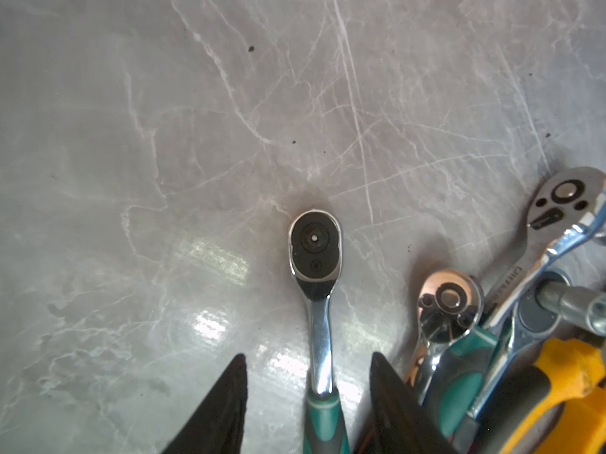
1. How far is point [565, 385] from where the picture was taken?
About 126 mm
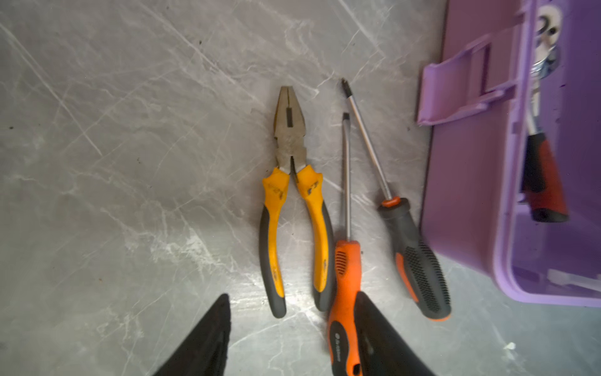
2. How far is point [254, 339] from where the picture was taken?
About 170 mm
